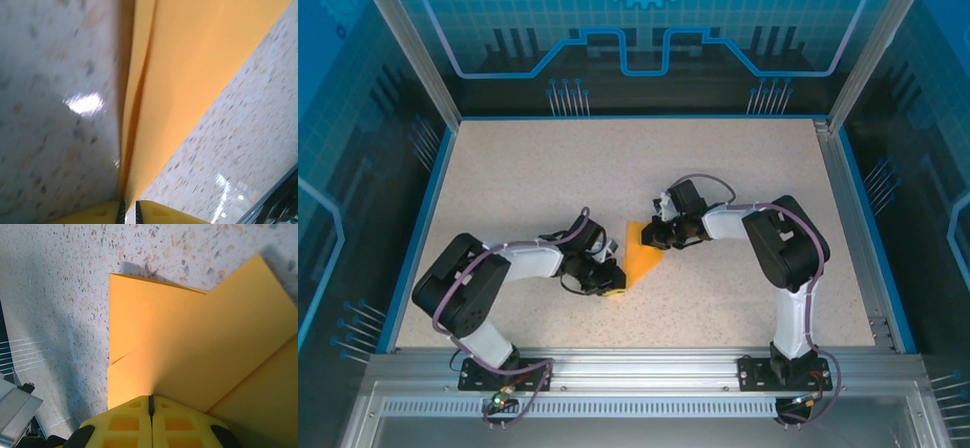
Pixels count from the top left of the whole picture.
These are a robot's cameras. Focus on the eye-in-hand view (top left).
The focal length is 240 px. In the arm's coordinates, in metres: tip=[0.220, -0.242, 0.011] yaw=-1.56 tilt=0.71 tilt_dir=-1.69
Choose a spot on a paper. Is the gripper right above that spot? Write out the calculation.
Paper: pixel (199, 69)
Where the gripper would land: (124, 206)
Gap right in the picture ≈ 0.036 m
Gap up in the picture ≈ 0.050 m
Picture right, in the arm's axes = (cos(yaw), sin(yaw)) = (cos(-1.56), sin(-1.56)) = (0.011, -1.000)
Picture up, in the arm's axes = (-sin(yaw), cos(yaw)) = (1.000, 0.011)
Move = gap right × picture right + gap up × picture up = 0.036 × (0.011, -1.000) + 0.050 × (1.000, 0.011) = (0.050, -0.035) m
Goal = tip + move = (0.220, -0.242) + (0.050, -0.035) = (0.270, -0.277) m
Length of the move = √(0.050² + (-0.035)²) = 0.061 m
Lined up (within 0.02 m)? 0.061 ≥ 0.02, so no
